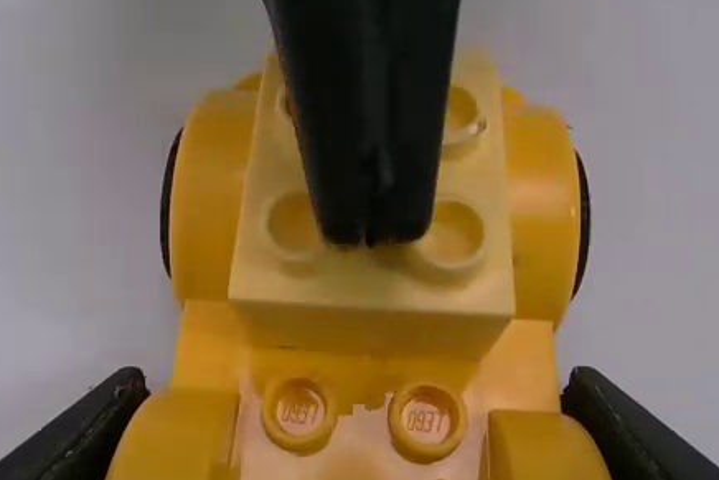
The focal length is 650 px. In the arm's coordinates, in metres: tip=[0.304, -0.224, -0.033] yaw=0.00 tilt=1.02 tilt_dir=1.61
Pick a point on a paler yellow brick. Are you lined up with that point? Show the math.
Paler yellow brick: at (373, 302)
Going straight down, the gripper lands at: (348, 406)
Gap right in the image ≈ 0.004 m
Gap up in the image ≈ 0.004 m
Image right, in the arm's axes = (cos(yaw), sin(yaw)) = (cos(0.00), sin(0.00)) = (1.000, 0.000)
Image up, in the arm's axes = (-sin(yaw), cos(yaw)) = (0.000, 1.000)
Move = gap right × image right + gap up × image up = 0.004 × (1.000, 0.000) + 0.004 × (0.000, 1.000) = (0.004, 0.004) m
Target = tip + move = (0.304, -0.224) + (0.004, 0.004) = (0.308, -0.220) m
Length of the move = √(0.004² + 0.004²) = 0.006 m
Lined up (within 0.02 m)? 0.006 < 0.02, so yes
